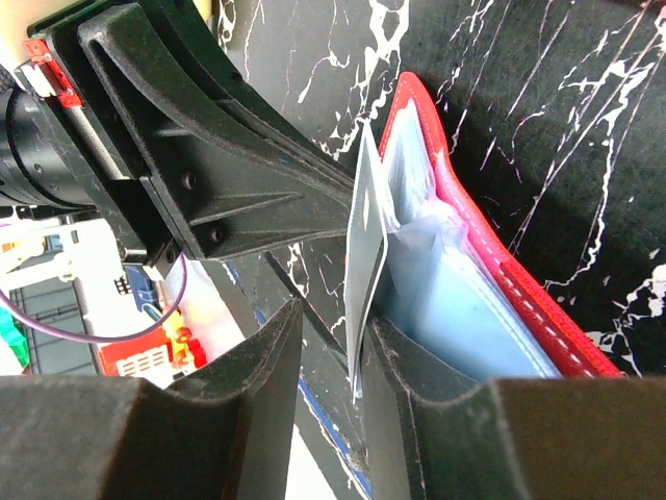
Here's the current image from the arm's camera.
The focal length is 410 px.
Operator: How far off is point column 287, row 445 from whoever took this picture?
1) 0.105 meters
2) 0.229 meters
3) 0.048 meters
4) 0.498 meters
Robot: 1) 0.105 meters
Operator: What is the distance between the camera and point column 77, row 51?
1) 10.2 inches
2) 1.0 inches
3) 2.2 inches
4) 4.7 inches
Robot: 4) 4.7 inches
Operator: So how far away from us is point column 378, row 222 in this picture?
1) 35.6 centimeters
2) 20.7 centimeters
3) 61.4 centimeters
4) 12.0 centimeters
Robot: 4) 12.0 centimeters
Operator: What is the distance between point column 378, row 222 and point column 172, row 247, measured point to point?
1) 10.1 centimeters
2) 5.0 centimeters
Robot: 1) 10.1 centimeters
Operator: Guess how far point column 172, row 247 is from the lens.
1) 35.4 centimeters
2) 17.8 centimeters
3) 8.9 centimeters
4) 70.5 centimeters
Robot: 2) 17.8 centimeters
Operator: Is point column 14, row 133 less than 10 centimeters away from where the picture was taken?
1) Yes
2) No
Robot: 2) No
